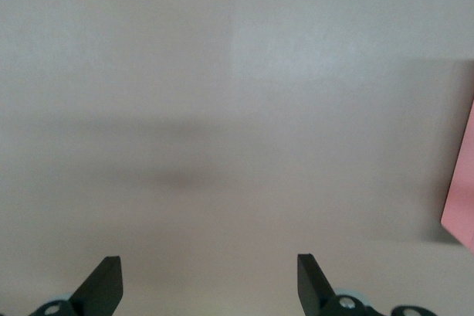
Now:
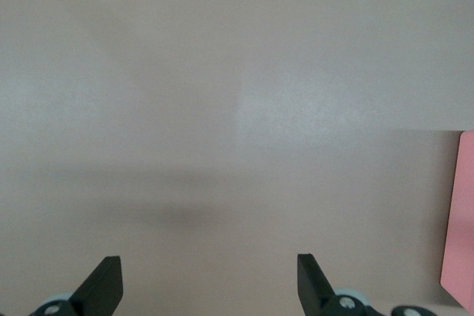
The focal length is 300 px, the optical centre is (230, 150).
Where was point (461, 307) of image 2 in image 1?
[461, 245]
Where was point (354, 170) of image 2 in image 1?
[361, 105]
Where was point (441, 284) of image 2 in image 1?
[442, 224]
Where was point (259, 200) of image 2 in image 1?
[257, 139]
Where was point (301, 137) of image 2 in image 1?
[303, 68]
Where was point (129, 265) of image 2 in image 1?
[121, 208]
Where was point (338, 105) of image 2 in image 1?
[347, 30]
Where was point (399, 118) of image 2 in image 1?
[415, 45]
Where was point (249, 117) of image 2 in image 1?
[245, 45]
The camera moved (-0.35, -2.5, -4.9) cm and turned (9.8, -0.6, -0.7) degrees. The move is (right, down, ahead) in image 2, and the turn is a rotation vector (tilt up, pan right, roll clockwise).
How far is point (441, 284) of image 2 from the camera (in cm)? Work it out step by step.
Same point in image 1: (442, 224)
Lens distortion: small
With the camera's turn undone = (442, 224) rotated by (-9.8, 0.6, 0.7) degrees = (459, 285)
Parallax in x = 459 - 441 = 18 px
Pixels from centre = 459 - 230 = 229 px
Depth = (focal length · move right - pixels from centre · move ahead) / parallax = (300 · (-0.35) - 229 · (-4.9)) / 18 = (-105 - (-1122.1)) / 18 = 1017.1 / 18 = 56.5 cm
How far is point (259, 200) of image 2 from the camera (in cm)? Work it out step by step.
Same point in image 1: (257, 139)
Lens distortion: small
With the camera's turn undone = (257, 139) rotated by (-9.8, 0.6, 0.7) degrees = (260, 191)
Parallax in y = 191 - 200 = -9 px, too small to triangulate
Depth by eye ≈ 58.7 cm
